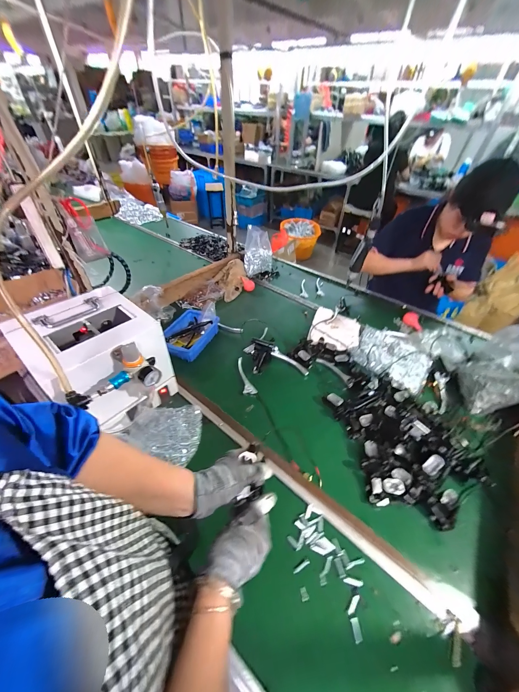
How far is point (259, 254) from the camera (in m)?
1.125
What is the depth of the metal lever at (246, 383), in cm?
77.1
